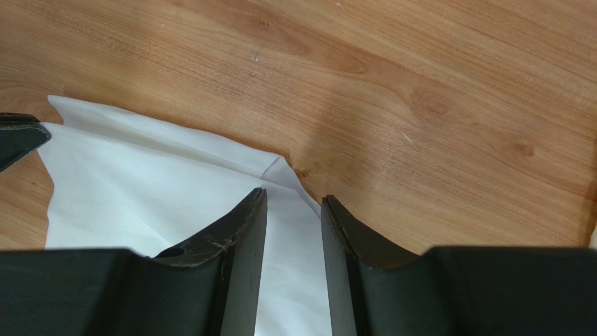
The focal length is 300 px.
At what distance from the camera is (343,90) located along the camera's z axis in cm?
14.2

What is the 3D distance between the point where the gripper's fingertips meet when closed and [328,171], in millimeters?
23

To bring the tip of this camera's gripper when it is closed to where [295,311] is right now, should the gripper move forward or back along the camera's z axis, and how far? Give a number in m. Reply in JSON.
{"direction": "forward", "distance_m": 0.024}

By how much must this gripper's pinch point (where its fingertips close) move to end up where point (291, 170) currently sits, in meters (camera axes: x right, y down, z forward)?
(-0.001, -0.015, 0.004)

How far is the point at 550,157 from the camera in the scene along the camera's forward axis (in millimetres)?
138

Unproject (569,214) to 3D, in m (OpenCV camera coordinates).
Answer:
(0.133, 0.023, 0.144)

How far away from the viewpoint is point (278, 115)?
14.8 cm

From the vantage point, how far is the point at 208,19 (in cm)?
14.1

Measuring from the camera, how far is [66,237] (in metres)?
0.181

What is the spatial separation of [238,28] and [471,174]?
13.1 cm

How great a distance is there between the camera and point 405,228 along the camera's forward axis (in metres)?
0.155

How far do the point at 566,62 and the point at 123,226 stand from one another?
236 mm

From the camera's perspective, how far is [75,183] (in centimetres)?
17.1

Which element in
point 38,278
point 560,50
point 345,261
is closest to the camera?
point 38,278

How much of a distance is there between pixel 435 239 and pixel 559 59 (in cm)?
9.7

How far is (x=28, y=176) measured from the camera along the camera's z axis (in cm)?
17.4

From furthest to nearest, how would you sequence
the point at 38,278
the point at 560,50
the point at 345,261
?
the point at 560,50, the point at 345,261, the point at 38,278

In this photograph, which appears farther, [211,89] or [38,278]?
[211,89]

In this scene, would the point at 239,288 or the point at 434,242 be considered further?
the point at 434,242

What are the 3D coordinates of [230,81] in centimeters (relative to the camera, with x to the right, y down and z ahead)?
(-3.2, -4.2, 14.7)

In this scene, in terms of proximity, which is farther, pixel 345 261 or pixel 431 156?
pixel 431 156

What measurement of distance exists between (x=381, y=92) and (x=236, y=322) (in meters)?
0.112

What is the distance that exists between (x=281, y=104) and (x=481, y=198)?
0.354 ft

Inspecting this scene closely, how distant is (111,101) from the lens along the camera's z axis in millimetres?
157

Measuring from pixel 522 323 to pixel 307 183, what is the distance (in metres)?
0.127

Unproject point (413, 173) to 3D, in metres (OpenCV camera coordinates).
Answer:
(0.058, 0.003, 0.148)

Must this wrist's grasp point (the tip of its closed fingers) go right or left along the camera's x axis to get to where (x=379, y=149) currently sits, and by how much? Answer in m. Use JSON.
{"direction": "right", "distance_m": 0.042}
